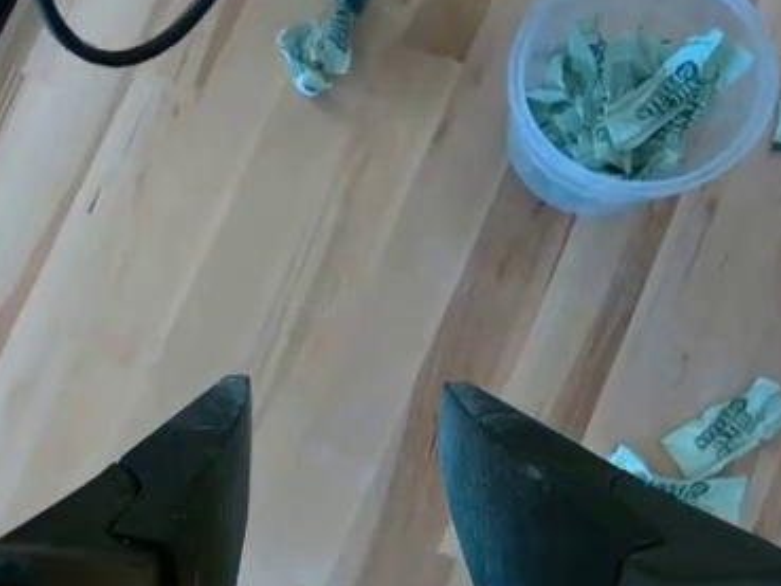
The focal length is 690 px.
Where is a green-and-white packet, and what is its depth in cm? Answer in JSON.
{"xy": [741, 422], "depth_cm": 33.4}
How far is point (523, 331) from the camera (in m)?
0.360
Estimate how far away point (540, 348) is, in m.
0.358
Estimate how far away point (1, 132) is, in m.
0.421
